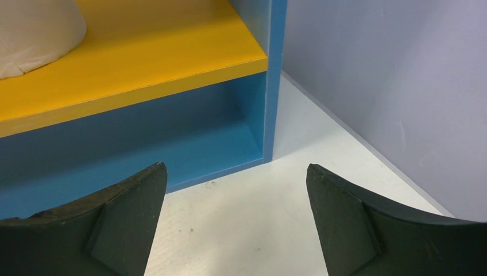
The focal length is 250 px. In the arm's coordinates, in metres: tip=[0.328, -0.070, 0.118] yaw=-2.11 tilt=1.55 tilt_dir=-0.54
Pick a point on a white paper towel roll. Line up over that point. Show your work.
White paper towel roll: pixel (43, 24)
Going straight down, the gripper lands at: (243, 233)
Gap right in the picture: about -0.129 m
Gap up in the picture: about 0.085 m
Picture right, in the arm's axes = (cos(yaw), sin(yaw)) = (cos(-2.11), sin(-2.11)) = (-0.513, -0.858)
Picture up, in the arm's axes = (-sin(yaw), cos(yaw)) = (0.858, -0.513)
Move = gap right * picture right + gap up * picture up = -0.129 * (-0.513, -0.858) + 0.085 * (0.858, -0.513) = (0.139, 0.067) m
Goal = tip + move = (0.328, -0.070) + (0.139, 0.067) = (0.467, -0.003) m
Distance to move = sqrt(0.139^2 + 0.067^2) = 0.154 m
Lined up before moving (within 0.02 m)? 0.154 >= 0.02, so no
